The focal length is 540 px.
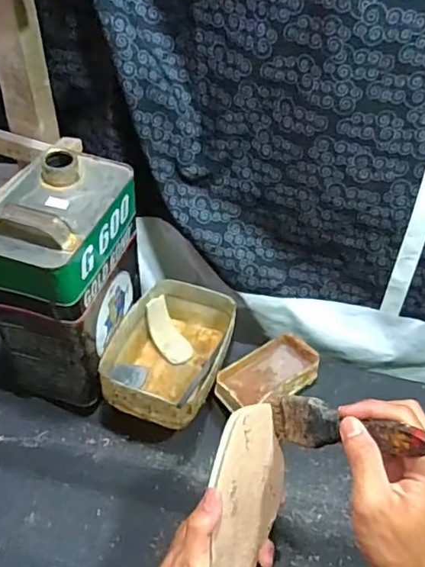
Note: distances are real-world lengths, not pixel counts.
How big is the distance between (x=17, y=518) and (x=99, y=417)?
0.500 ft

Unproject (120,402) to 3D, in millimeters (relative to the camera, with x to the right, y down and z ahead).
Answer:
(-102, 132, 599)

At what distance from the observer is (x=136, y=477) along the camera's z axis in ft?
1.961

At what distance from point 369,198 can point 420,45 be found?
0.196 meters

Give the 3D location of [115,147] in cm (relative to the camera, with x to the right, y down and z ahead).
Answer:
(-14.2, -19.9, 79.5)

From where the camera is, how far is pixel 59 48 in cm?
72.4

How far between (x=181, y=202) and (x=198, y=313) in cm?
17.0

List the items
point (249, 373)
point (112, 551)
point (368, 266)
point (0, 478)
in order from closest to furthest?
point (112, 551), point (0, 478), point (249, 373), point (368, 266)

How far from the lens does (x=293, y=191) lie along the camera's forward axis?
2.423 ft

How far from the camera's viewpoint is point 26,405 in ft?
2.216

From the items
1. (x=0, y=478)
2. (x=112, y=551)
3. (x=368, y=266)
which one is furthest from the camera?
(x=368, y=266)

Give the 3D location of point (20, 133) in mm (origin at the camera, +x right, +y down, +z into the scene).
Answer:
(-268, -210, 764)

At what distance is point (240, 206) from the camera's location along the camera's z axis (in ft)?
2.628

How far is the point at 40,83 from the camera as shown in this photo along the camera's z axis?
2.404ft

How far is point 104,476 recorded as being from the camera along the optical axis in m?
0.595

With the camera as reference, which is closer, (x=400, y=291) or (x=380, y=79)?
(x=380, y=79)

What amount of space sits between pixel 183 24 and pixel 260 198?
0.251 m

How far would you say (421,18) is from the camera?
55.9cm

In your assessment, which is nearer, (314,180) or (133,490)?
(133,490)

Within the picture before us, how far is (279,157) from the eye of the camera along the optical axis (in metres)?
0.716

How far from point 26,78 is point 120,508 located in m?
0.546

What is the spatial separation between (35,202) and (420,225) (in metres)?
0.493
